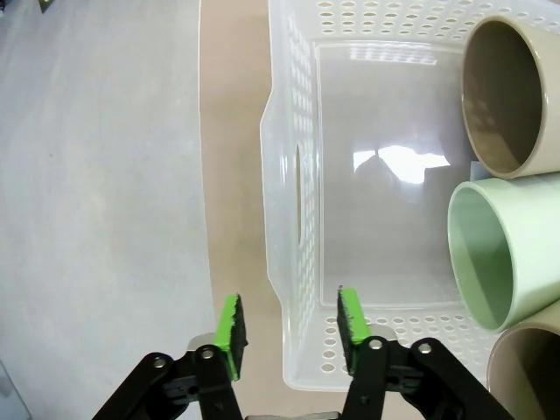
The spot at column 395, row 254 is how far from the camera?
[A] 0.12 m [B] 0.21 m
[B] 0.21 m
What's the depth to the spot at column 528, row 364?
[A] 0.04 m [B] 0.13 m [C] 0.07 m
[B] 0.13 m
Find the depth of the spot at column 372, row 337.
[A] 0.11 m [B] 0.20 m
[A] 0.11 m
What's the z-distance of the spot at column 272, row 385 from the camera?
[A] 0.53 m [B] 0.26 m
[B] 0.26 m
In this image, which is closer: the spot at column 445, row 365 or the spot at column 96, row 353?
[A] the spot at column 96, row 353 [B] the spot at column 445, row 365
[B] the spot at column 445, row 365
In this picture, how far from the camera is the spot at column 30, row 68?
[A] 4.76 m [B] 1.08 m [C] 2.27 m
[B] 1.08 m
